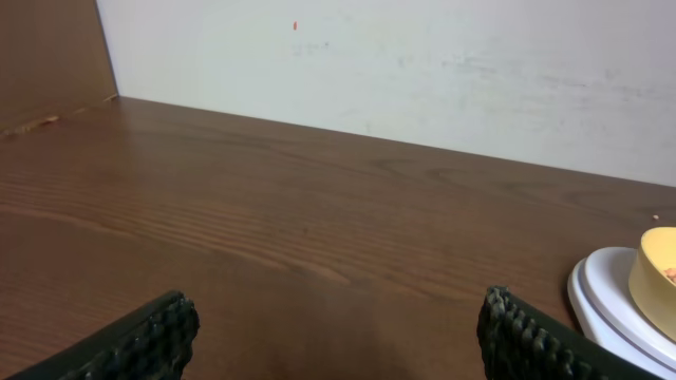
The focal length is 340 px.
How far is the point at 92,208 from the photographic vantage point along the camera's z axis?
36.5 cm

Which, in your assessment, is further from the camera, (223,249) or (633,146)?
(633,146)

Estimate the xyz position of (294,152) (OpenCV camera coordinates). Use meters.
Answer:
(-0.071, -0.060, 0.530)

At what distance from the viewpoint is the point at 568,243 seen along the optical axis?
1.325 feet

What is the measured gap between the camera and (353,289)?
12.23 inches

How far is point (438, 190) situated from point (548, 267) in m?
0.165

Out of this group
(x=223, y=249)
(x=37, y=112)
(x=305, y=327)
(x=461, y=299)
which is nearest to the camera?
(x=305, y=327)

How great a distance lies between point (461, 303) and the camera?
0.310m

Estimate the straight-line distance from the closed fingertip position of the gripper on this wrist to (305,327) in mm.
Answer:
194

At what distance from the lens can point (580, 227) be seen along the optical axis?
437 millimetres

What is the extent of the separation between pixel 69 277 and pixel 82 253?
29 millimetres

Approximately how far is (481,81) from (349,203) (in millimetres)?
302

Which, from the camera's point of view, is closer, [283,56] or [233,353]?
[233,353]

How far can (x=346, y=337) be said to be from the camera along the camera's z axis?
0.883ft

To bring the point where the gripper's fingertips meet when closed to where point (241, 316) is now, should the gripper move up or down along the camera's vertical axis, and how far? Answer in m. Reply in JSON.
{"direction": "down", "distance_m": 0.067}

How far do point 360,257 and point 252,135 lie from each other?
0.316 meters

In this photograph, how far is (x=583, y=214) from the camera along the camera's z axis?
46.3cm

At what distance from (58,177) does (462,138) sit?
1.904ft

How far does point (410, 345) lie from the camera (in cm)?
26.9

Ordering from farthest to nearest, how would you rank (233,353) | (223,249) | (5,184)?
(5,184)
(223,249)
(233,353)

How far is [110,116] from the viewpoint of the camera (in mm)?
570

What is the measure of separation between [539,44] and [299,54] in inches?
14.36

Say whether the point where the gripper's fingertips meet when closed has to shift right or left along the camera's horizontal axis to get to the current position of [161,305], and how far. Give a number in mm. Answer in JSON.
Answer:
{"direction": "left", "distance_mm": 42}

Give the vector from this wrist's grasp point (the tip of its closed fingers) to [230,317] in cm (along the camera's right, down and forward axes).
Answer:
(-8.7, 6.7, 17.8)

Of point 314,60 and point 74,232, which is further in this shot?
point 314,60

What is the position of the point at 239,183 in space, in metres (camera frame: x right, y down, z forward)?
(-0.130, -0.010, 0.440)

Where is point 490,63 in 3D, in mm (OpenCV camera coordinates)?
(230, -195, 522)
